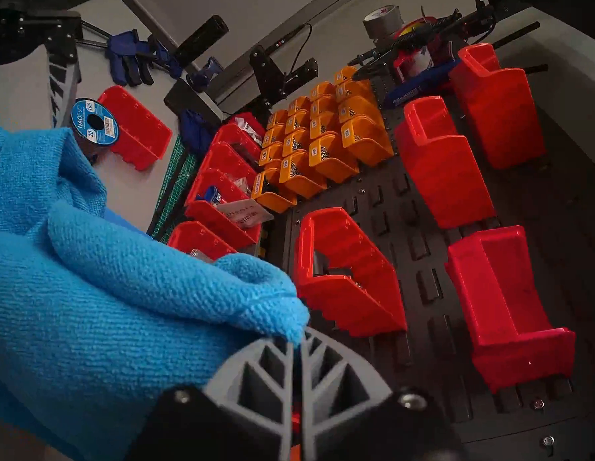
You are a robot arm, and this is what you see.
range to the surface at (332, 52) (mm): 1879
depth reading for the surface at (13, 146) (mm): 192
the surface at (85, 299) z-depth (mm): 116
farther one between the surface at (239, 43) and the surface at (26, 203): surface at (239, 43)
